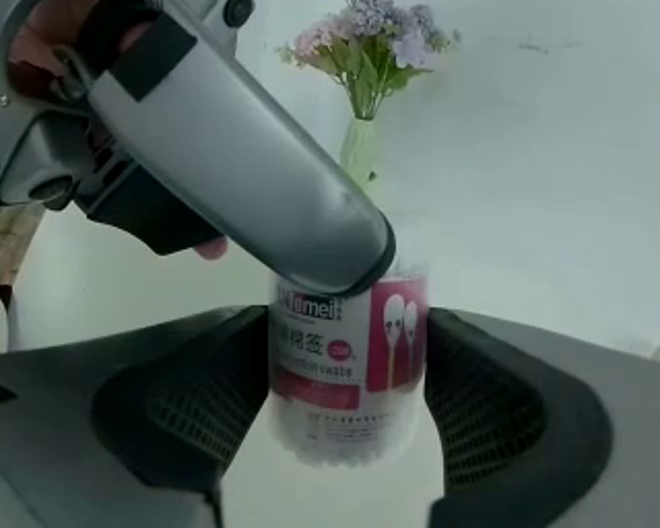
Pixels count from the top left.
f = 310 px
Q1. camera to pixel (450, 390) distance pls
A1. About 3.5 in

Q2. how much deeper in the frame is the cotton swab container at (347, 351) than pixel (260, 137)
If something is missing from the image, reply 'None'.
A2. About 1.2 in

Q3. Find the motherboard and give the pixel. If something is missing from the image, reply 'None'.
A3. None

